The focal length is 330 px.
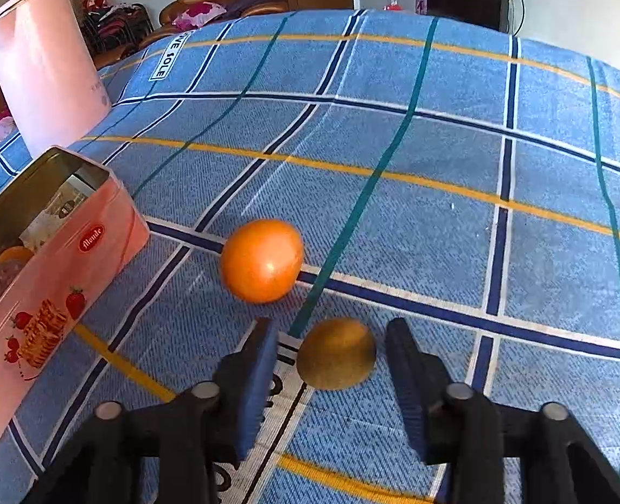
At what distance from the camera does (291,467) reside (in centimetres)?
10.1

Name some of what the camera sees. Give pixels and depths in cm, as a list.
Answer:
- kiwi (336, 352): 10.6 cm
- orange (261, 260): 13.1 cm
- bench (541, 203): 16.0 cm

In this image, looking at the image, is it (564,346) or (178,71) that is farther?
(178,71)

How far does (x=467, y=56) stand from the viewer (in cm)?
22.3

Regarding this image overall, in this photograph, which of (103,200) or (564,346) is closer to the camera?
(564,346)

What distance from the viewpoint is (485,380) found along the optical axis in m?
0.110

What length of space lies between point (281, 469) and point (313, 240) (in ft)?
0.352

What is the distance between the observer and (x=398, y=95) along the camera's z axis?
0.235 meters

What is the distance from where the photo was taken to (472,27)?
22.7 centimetres

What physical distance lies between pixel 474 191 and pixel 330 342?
0.416ft

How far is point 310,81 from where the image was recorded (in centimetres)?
26.4

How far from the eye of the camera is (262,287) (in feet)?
0.437

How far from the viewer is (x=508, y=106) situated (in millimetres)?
206

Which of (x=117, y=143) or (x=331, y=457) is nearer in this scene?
(x=331, y=457)

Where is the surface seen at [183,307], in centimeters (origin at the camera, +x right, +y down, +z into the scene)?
(-6.0, 2.7, 15.0)

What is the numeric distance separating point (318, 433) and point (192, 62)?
1.262 feet

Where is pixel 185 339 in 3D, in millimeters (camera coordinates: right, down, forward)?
(-56, 39, 139)

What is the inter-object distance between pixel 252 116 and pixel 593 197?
26.7 centimetres
